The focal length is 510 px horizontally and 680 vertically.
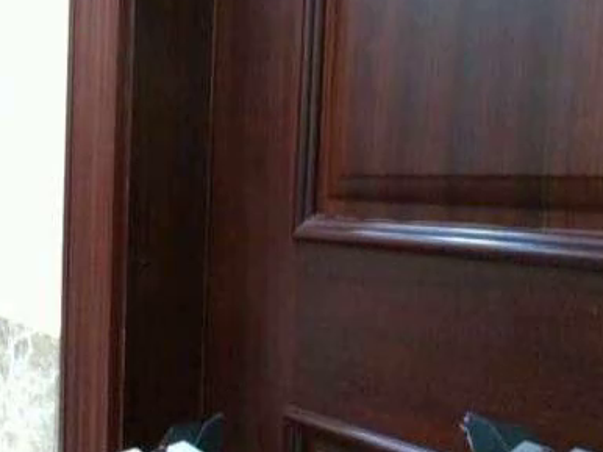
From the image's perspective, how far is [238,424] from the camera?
530mm

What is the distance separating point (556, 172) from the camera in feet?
1.193

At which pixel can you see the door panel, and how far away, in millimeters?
[564,111], 362 millimeters

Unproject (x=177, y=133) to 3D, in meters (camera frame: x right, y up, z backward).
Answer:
(-0.127, 0.070, -0.526)

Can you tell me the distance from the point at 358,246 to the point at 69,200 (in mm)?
280

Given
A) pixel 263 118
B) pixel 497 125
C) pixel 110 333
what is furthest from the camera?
pixel 263 118

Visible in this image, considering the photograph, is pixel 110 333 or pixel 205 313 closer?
pixel 110 333

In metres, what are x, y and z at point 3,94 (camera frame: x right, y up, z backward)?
(-0.366, 0.120, -0.638)

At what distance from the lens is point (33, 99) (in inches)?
23.45

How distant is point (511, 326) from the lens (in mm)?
376

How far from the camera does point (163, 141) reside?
1.683 feet

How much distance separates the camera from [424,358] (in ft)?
1.365

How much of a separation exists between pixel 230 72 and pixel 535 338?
1.180ft

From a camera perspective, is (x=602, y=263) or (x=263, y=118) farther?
(x=263, y=118)

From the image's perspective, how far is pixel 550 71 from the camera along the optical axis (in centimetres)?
36.9

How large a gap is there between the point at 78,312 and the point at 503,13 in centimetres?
42.5

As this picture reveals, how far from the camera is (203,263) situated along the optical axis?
1.817ft

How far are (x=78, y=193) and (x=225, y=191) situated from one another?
143mm
